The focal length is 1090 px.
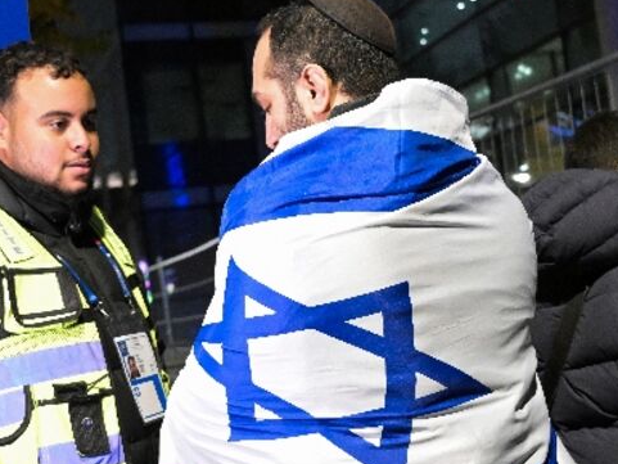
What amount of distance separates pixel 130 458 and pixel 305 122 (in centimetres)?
114

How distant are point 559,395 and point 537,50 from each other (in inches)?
664

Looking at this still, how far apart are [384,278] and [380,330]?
91 millimetres

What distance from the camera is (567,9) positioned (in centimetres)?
1783

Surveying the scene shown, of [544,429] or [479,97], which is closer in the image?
[544,429]

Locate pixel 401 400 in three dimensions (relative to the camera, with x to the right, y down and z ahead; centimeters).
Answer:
(16, 29, 189)

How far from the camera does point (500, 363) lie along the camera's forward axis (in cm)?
201

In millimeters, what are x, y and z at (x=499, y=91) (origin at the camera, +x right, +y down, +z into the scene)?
(3666, -2695, 20831)

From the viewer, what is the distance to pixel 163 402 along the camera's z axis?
3.02m

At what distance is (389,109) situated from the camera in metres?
2.01

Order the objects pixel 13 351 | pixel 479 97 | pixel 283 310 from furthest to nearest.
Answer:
pixel 479 97 > pixel 13 351 > pixel 283 310

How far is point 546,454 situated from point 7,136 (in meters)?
1.73

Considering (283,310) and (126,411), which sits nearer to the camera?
(283,310)

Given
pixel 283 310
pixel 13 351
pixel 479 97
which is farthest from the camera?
pixel 479 97

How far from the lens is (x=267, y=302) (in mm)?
1919

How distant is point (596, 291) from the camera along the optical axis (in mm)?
2746

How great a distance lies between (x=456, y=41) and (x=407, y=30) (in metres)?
2.39

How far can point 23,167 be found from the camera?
303 cm

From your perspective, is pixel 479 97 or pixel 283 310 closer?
pixel 283 310

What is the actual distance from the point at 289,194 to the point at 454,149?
1.09ft

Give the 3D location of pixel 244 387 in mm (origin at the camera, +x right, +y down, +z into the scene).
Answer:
(-112, 276, 1961)

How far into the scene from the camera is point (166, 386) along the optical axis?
10.2 ft

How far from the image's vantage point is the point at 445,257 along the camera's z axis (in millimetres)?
1949
